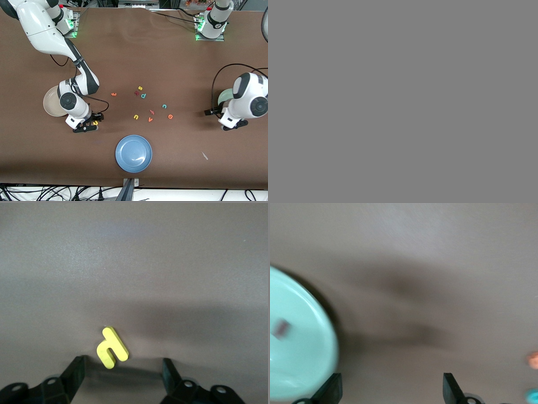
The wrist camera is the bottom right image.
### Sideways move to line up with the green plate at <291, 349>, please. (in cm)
left by 15.1 cm

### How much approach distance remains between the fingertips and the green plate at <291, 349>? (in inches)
3.2 in

